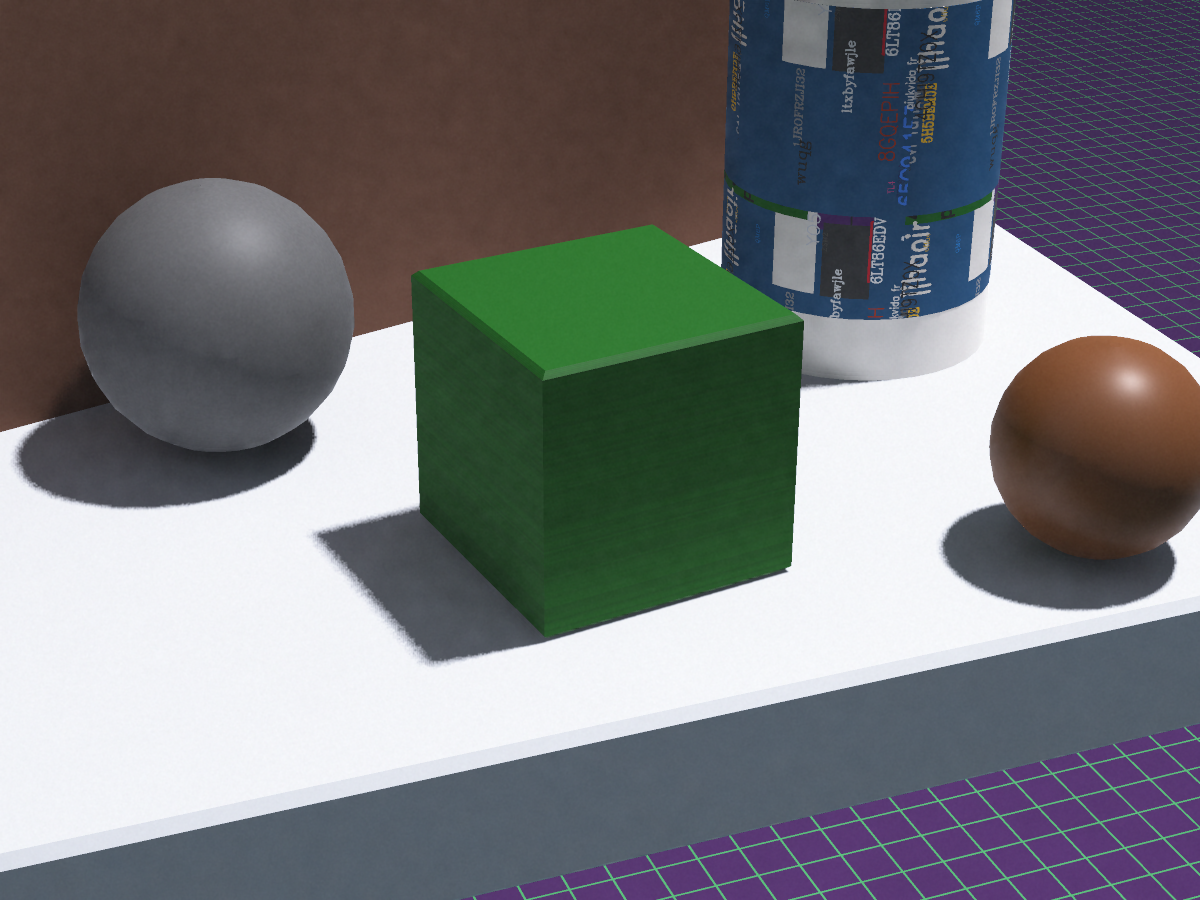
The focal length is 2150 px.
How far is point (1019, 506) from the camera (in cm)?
40.6
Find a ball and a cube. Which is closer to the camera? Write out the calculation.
Ball: pixel (215, 315), depth ≈ 42.1 cm
Cube: pixel (606, 424), depth ≈ 37.6 cm
Comparison: 37.6 < 42.1
Closer: cube
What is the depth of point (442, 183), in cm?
50.8
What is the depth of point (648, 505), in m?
0.388
